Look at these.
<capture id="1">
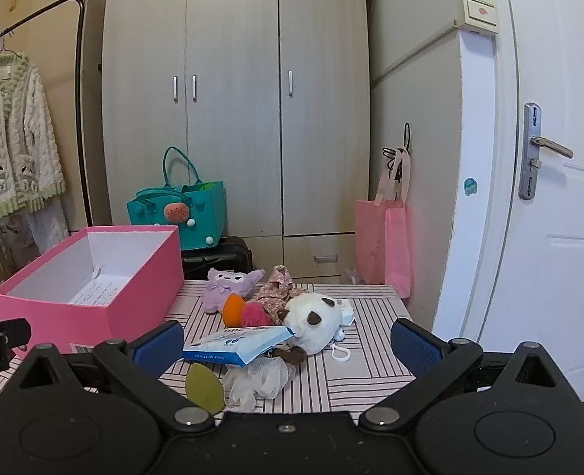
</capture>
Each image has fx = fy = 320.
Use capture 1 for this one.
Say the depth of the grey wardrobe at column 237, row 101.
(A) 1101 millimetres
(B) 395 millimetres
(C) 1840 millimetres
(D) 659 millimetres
(A) 1101 millimetres
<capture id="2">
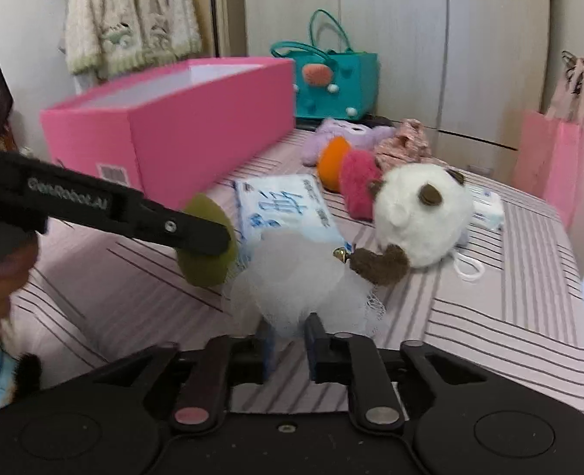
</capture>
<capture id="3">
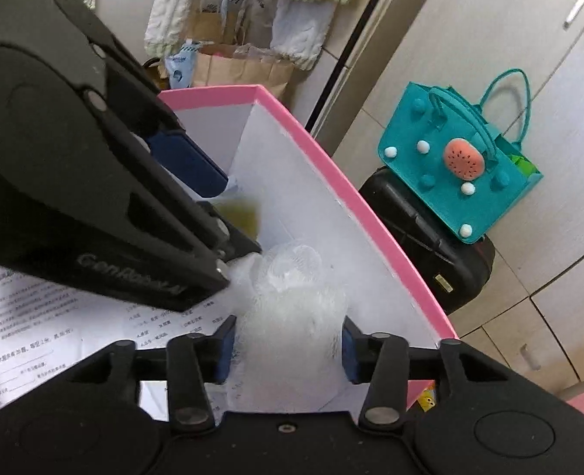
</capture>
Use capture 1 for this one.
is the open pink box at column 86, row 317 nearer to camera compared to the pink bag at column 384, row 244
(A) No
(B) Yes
(B) Yes
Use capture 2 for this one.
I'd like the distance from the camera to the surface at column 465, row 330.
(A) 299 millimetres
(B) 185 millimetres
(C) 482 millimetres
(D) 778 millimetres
(B) 185 millimetres
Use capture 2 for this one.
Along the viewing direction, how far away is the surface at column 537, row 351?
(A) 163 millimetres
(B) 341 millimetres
(A) 163 millimetres
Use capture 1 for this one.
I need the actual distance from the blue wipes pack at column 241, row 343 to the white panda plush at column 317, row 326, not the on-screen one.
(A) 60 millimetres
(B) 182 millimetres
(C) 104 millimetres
(C) 104 millimetres
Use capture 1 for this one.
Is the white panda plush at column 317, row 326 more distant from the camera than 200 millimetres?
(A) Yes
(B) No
(A) Yes
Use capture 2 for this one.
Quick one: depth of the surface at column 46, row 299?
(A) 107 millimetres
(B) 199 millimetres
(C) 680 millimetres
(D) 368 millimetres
(B) 199 millimetres
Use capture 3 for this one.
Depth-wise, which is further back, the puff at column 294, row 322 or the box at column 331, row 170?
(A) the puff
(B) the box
(B) the box
